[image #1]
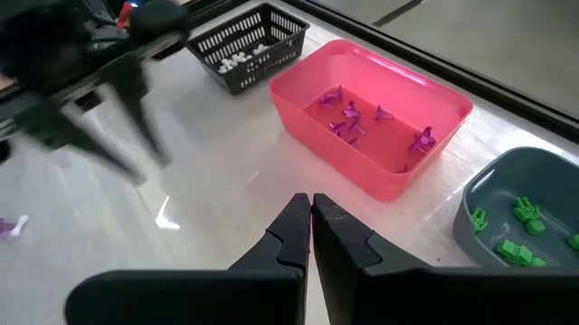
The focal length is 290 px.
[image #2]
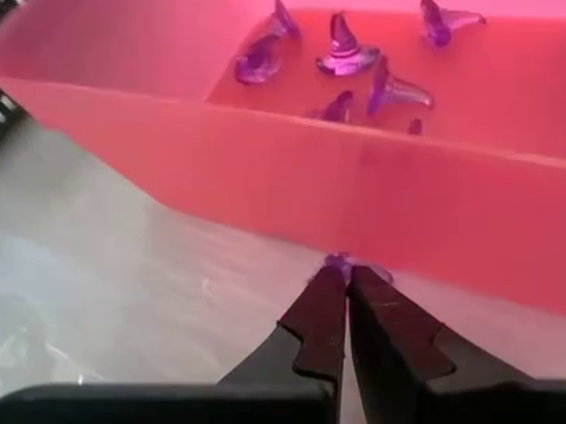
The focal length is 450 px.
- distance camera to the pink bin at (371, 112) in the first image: 37.2 cm.
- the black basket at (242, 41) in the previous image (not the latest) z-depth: 47.6 cm.
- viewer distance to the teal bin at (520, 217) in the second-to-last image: 26.6 cm.
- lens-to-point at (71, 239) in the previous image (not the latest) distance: 32.1 cm.
